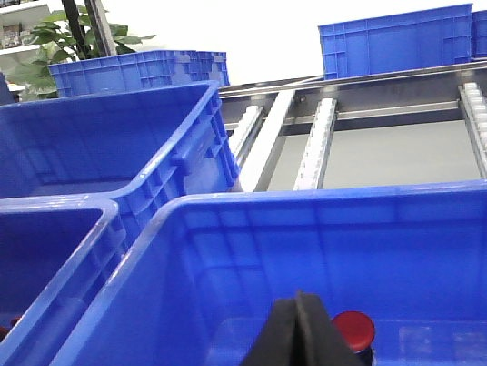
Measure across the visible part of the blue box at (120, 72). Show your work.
Real span ≈ 68.3 cm
Endpoints: (53, 77), (225, 65)
Span in the image = √((225 − 53)² + (77 − 65)²) = 172 px
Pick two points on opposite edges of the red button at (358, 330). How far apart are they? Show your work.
Real span ≈ 3.6 cm
Endpoints: (345, 311), (369, 345)
Span in the image = √((369 − 345)² + (345 − 311)²) = 42 px
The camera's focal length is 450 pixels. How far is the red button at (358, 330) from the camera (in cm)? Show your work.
Distance from the camera = focal length × real span ÷ span in the image = 450 × 3.6 ÷ 42 = 38.6 cm
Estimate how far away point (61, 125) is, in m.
0.792
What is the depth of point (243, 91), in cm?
111.8
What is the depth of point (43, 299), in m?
0.341
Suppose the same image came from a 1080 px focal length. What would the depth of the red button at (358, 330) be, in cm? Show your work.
Distance from the camera = focal length × real span ÷ span in the image = 1080 × 3.6 ÷ 42 = 92.6 cm
